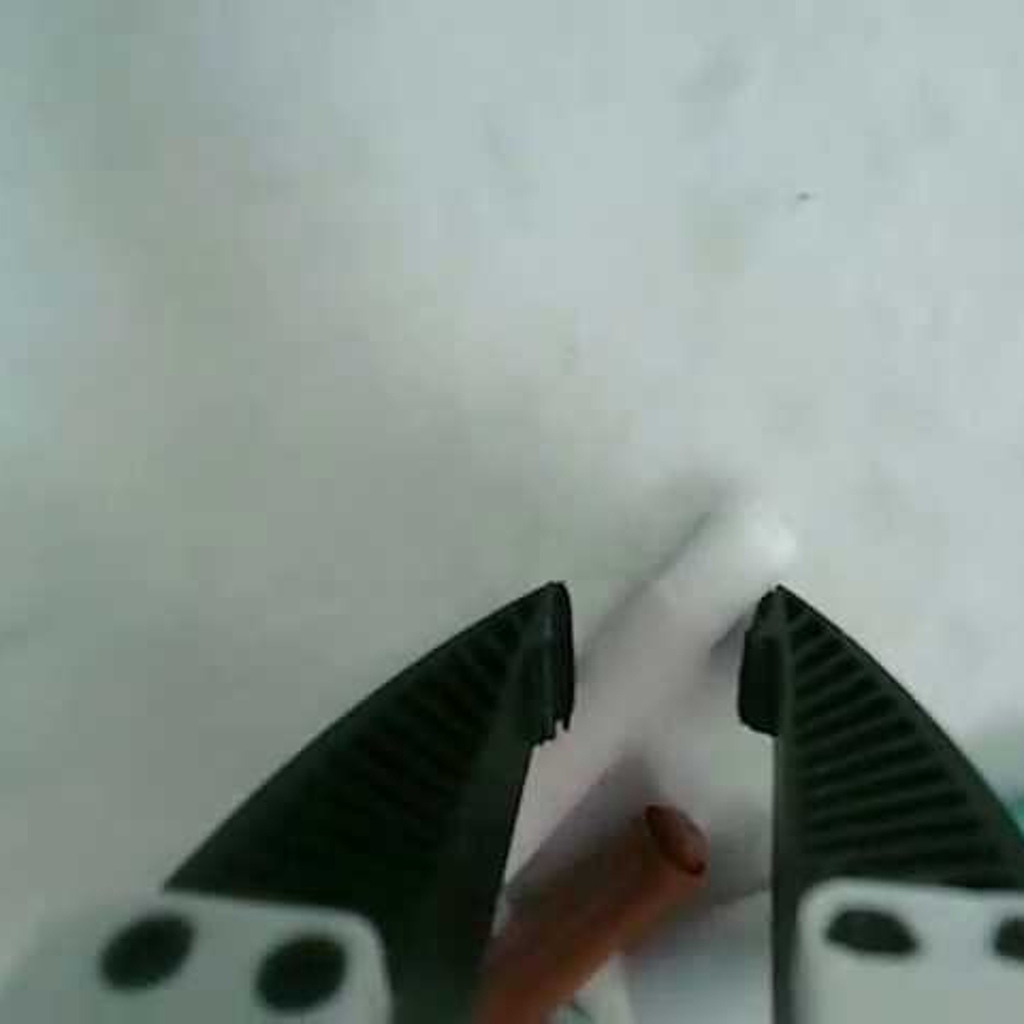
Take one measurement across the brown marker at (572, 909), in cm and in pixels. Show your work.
Real size ~ 1.6 cm
Edge pixels: (547, 879), (611, 956)
Size in pixels = sqrt((611 - 547)**2 + (956 - 879)**2) = 100 px
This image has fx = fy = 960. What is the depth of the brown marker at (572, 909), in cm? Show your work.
Depth = focal length * real size / size in pixels = 960 * 1.6 / 100 = 15.4 cm
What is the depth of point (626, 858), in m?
0.15
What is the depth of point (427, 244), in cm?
14.9
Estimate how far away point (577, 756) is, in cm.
15.6
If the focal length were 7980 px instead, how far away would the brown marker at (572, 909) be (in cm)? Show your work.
Depth = focal length * real size / size in pixels = 7980 * 1.6 / 100 = 127.7 cm
